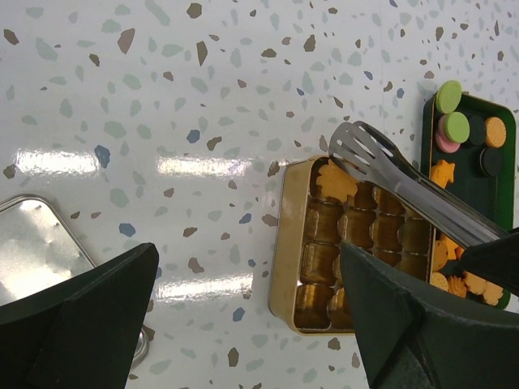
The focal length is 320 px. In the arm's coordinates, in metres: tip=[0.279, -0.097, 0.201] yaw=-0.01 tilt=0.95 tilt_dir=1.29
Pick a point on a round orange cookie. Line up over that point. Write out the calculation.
Round orange cookie: at (476, 285)
Going straight down, the gripper lands at: (190, 231)
Offset right in the picture ≈ 0.403 m
Offset up in the picture ≈ -0.085 m
Picture right, in the arm's axes = (cos(yaw), sin(yaw)) = (cos(-0.01), sin(-0.01)) = (1.000, -0.010)
Picture up, in the arm's axes = (-sin(yaw), cos(yaw)) = (0.010, 1.000)
Move = offset right · picture right + offset up · picture up = 0.403 · (1.000, -0.010) + (-0.085) · (0.010, 1.000) = (0.402, -0.089) m
New position = tip + move = (0.279, -0.097) + (0.402, -0.089) = (0.681, -0.186) m
Length of the move = √(0.402² + (-0.089)²) = 0.412 m
Lined up to begin with (within 0.02 m)? 0.412 ≥ 0.02, so no
